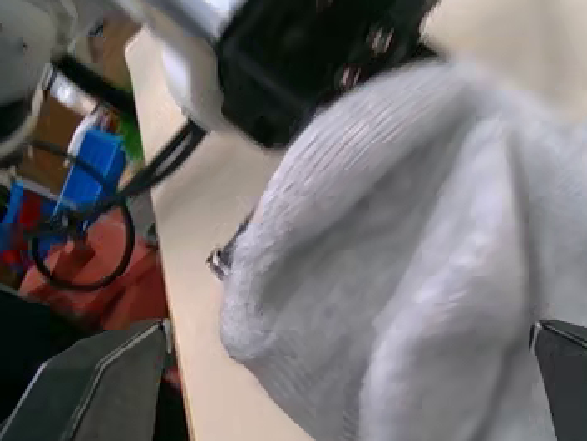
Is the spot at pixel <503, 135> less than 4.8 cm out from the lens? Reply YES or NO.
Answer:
NO
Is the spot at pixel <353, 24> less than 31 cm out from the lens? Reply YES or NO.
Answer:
YES
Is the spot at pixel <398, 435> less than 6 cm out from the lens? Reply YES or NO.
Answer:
NO
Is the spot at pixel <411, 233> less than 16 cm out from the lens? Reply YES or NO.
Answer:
YES
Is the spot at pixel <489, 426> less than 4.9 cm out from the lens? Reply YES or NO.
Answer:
NO
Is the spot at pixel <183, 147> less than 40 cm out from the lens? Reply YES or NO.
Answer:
YES
